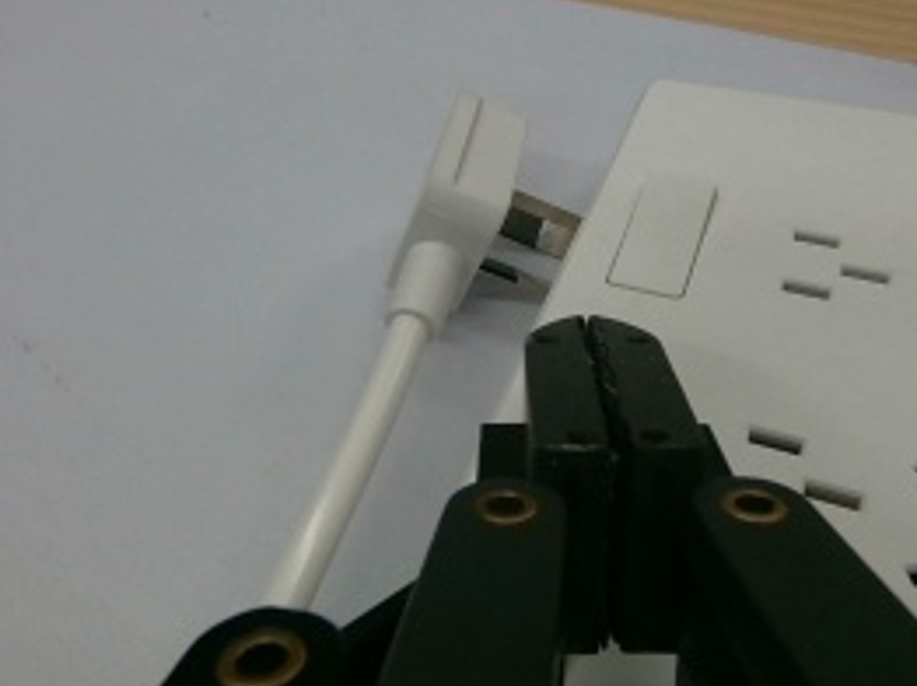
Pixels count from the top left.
Input: Depth to the rocker switch, please. Give it in mm.
Output: The rocker switch appears at a camera distance of 140 mm.
Input: Not the length, the width: how wide is the rocker switch? Give it in mm.
Output: The physical width of the rocker switch comes out to 14 mm.
